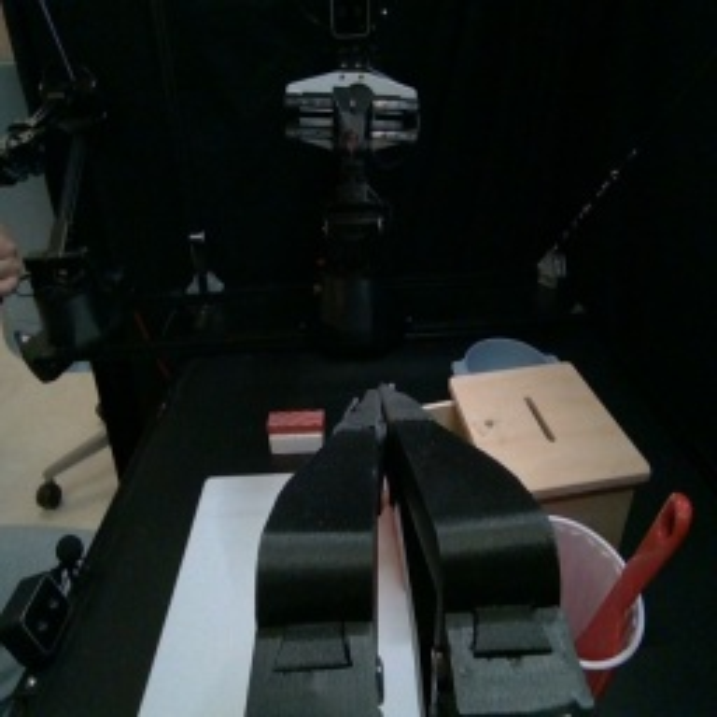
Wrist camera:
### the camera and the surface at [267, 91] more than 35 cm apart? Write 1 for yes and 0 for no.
1

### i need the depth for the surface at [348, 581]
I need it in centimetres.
7.0 cm

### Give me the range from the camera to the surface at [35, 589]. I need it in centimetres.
39.2 cm

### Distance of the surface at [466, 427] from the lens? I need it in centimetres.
44.3 cm

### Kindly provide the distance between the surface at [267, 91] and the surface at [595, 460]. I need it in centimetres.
69.1 cm

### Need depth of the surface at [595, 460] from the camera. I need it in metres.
0.400 m

